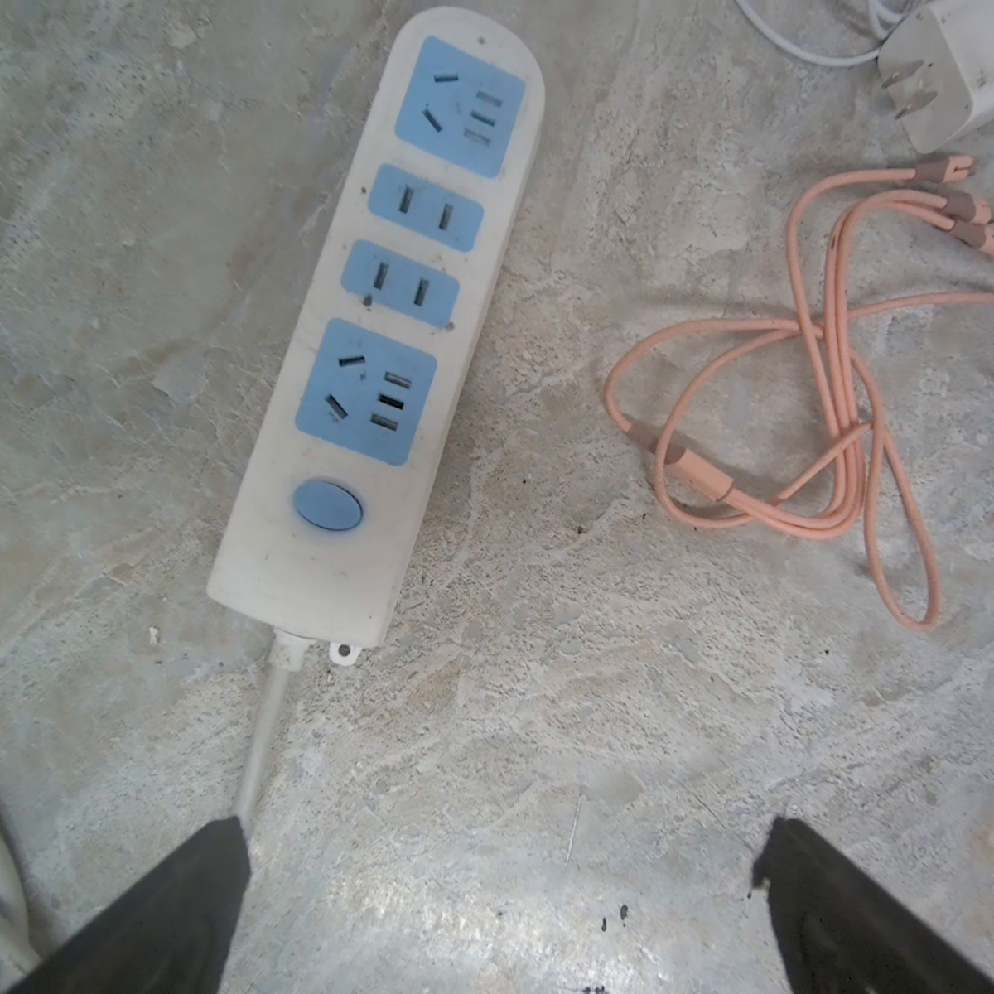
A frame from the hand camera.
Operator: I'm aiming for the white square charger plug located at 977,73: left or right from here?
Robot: Confirmed: right.
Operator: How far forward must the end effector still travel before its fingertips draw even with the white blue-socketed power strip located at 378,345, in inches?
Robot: About 4.4 in.
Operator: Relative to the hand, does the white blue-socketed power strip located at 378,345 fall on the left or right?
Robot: Left, no doubt.
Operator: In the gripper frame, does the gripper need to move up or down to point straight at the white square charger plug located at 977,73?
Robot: The gripper should go up.
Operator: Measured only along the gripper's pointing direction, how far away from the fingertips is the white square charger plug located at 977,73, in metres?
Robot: It's 0.198 m.
